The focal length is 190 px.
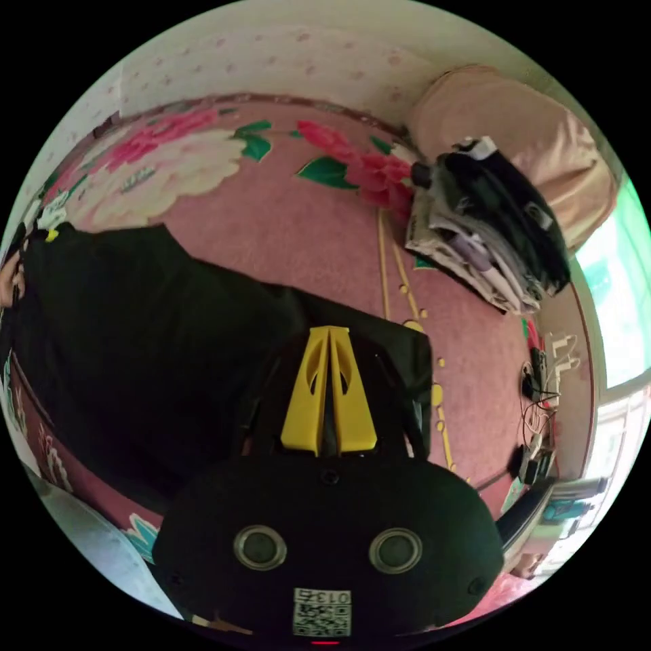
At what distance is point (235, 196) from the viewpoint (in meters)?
0.322

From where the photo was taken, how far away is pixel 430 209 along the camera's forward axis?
1.179 feet

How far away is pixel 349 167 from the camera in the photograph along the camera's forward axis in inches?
18.78

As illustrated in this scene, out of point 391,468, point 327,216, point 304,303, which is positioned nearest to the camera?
point 391,468

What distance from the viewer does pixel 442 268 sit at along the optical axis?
427mm

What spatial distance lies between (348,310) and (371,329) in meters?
0.042

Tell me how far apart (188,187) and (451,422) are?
0.772m

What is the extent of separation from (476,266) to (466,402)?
0.315m

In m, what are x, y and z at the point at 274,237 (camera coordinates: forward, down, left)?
(0.317, -0.174, 0.093)

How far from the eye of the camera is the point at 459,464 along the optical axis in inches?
11.22

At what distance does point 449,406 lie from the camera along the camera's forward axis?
31.5cm

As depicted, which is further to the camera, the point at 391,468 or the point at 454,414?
the point at 454,414

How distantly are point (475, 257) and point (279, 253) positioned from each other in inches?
16.86

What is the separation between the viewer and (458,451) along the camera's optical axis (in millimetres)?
293

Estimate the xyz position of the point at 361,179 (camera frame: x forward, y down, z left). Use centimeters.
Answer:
(47.1, -46.9, -11.0)

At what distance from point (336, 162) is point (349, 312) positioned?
0.554 metres

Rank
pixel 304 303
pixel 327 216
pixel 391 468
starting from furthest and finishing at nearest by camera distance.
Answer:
1. pixel 327 216
2. pixel 304 303
3. pixel 391 468

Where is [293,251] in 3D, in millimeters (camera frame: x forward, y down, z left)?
(318, -142, 58)

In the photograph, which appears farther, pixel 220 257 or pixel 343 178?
pixel 343 178

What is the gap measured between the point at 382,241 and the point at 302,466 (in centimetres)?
44.9

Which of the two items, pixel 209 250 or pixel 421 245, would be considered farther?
pixel 421 245

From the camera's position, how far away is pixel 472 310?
42.1 centimetres

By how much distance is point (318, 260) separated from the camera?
12.91 inches
